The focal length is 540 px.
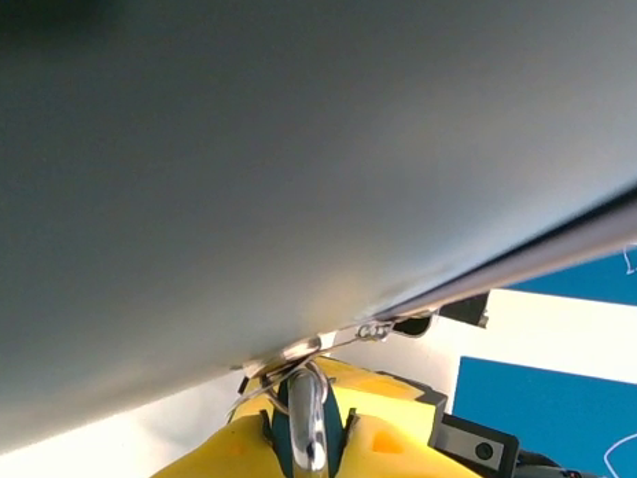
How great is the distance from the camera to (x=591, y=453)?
692 millimetres

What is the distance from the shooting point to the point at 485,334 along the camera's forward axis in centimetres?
78.5

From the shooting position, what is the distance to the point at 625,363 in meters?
0.735

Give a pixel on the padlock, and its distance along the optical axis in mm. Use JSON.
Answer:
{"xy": [306, 420], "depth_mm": 78}

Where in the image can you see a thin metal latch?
[341, 334]

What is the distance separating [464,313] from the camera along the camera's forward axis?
0.211m

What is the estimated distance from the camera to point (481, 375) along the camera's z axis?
29.89 inches

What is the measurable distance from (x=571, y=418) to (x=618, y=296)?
0.193m

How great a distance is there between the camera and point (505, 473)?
0.621ft

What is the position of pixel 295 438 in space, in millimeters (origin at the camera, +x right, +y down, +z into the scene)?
(-3, 29, 78)

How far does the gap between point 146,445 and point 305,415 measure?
0.226 meters

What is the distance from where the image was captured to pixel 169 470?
0.072m

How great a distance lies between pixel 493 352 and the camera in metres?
0.772

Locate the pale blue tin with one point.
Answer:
(279, 121)

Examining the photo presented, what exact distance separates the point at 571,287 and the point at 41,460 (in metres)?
0.764

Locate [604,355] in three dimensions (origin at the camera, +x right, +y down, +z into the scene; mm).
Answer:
(394, 160, 745)
